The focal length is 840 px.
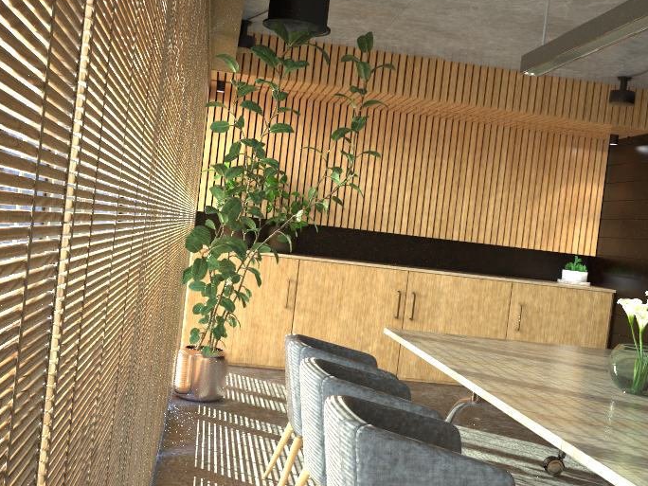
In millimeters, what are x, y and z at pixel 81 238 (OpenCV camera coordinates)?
(-343, -7, 1190)

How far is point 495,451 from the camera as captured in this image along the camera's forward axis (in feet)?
21.6

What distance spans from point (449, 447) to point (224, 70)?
585cm

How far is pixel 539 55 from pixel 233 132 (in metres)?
4.78

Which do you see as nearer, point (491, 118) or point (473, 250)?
point (491, 118)

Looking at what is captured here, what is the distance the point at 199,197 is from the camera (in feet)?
31.7

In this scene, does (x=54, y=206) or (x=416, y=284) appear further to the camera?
(x=416, y=284)

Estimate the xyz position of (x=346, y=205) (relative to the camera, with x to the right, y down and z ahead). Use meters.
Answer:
(0.26, -0.44, 9.89)

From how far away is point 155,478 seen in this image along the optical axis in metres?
4.97

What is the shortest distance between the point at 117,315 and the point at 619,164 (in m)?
9.17

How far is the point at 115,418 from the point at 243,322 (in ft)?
23.5

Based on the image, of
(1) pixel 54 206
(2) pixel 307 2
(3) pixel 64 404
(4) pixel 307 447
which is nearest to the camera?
(1) pixel 54 206

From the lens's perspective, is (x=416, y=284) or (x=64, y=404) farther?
(x=416, y=284)

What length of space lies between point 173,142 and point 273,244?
5.95 metres

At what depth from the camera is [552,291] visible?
9.62 m

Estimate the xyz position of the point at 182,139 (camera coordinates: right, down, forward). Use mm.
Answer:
(-682, -497, 4061)

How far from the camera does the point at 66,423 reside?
1.25 metres

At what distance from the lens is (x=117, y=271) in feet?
5.65

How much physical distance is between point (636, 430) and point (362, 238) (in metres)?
6.92

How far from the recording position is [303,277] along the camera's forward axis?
30.3 feet

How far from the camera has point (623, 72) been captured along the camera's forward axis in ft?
27.7

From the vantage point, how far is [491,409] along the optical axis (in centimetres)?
828

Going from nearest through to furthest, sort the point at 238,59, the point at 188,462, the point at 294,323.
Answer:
the point at 188,462, the point at 238,59, the point at 294,323
